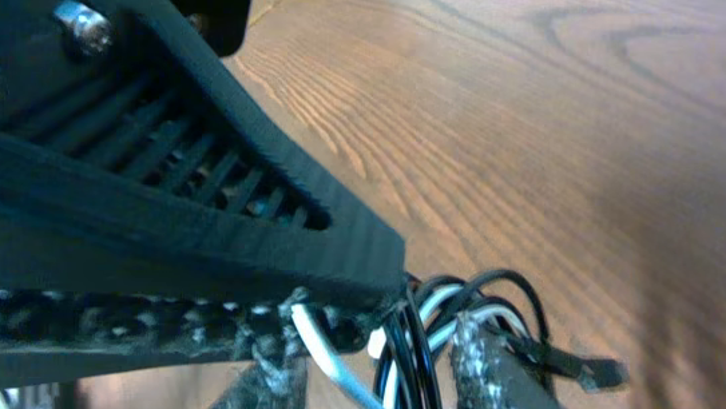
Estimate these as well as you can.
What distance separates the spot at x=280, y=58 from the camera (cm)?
68.0 cm
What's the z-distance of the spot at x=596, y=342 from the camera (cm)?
26.5 cm
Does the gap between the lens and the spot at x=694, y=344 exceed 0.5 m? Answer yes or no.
no
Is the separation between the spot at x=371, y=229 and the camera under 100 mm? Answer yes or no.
yes
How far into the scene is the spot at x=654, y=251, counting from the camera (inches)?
11.0 in
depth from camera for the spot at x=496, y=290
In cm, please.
31.4 cm
